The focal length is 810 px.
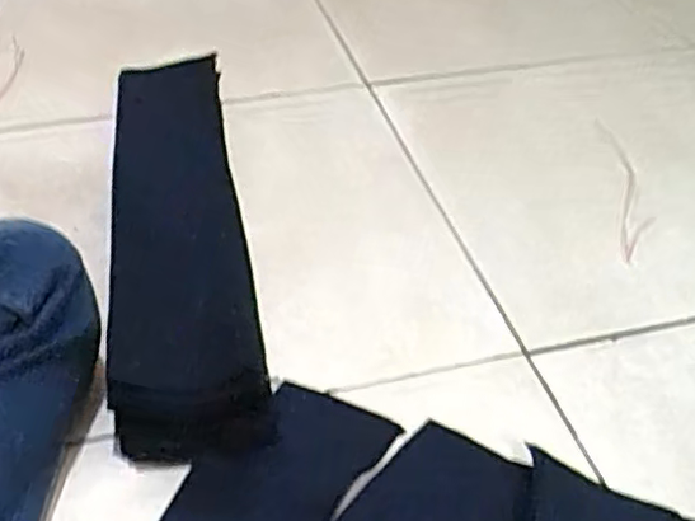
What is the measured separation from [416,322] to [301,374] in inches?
4.01

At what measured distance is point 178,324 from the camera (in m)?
0.58

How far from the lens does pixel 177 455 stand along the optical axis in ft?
1.66

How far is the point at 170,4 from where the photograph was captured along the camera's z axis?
1.17m

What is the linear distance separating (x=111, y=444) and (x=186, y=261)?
0.550 ft

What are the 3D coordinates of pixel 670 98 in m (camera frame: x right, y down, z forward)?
(0.345, -0.173, 0.873)

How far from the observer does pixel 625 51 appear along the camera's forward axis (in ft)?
3.02

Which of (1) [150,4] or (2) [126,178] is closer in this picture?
(2) [126,178]

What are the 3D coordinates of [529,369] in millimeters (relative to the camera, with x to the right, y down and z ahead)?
(126, 75, 564)

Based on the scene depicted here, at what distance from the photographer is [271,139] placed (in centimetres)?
77.7

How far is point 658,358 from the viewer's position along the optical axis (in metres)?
0.57

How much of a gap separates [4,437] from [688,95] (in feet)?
2.49

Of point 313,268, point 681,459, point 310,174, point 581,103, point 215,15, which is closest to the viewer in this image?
point 681,459

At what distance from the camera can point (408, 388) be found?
552mm

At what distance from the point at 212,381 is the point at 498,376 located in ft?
0.64

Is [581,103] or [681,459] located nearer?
[681,459]

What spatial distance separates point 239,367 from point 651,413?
275 millimetres

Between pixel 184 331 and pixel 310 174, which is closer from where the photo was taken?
pixel 184 331

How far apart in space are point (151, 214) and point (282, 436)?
0.24 meters

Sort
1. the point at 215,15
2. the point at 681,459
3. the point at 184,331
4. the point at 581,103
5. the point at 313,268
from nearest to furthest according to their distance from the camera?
1. the point at 681,459
2. the point at 184,331
3. the point at 313,268
4. the point at 581,103
5. the point at 215,15

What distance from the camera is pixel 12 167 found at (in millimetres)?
764

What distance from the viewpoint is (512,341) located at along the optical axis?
58.5 centimetres

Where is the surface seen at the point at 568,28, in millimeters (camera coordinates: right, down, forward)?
(325, -341, 1198)
